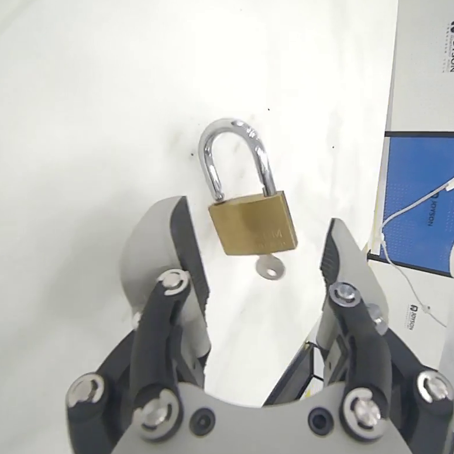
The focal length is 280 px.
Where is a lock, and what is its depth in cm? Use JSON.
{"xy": [257, 222], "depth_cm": 14.1}
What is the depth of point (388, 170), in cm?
294.1
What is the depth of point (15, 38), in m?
0.081
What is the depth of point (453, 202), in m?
2.548
